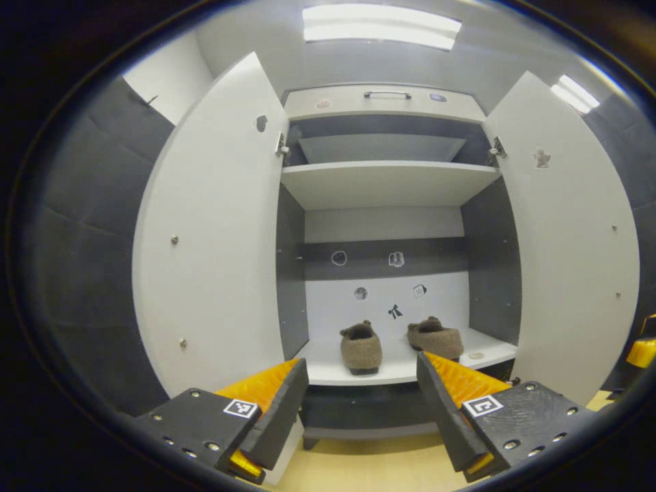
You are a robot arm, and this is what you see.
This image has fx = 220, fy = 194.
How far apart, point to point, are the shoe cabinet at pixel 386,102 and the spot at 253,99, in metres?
0.322 m

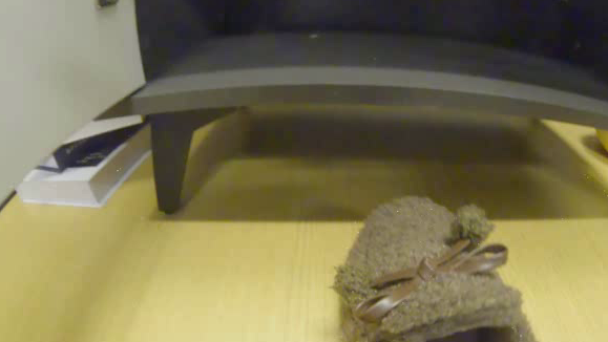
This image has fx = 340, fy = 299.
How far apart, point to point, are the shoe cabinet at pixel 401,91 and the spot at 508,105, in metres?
0.068 m

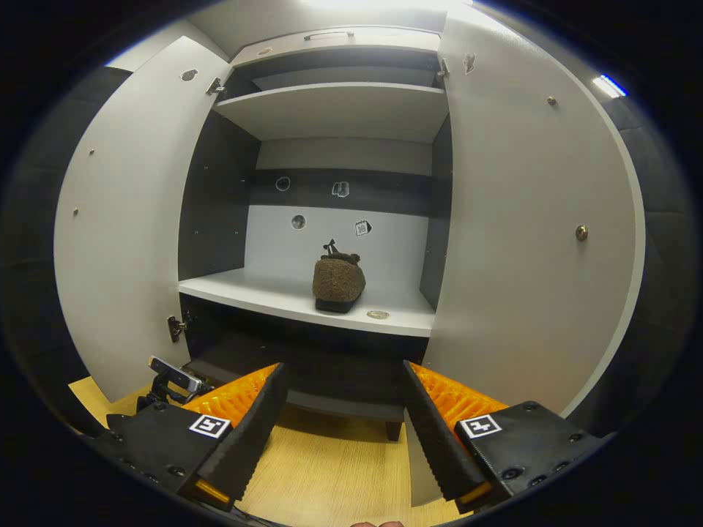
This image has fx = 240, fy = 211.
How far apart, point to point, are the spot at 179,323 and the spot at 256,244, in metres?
0.355 m

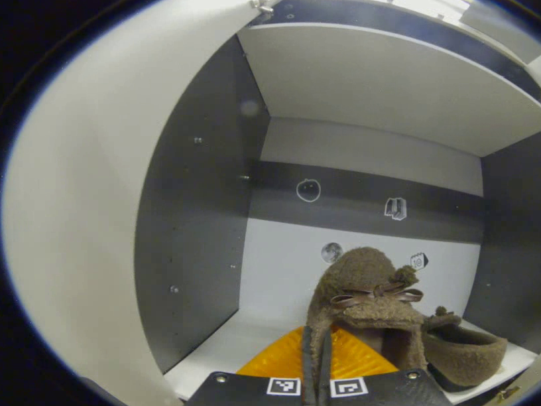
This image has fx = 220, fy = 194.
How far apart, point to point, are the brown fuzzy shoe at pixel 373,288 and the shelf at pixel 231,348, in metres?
0.230 m

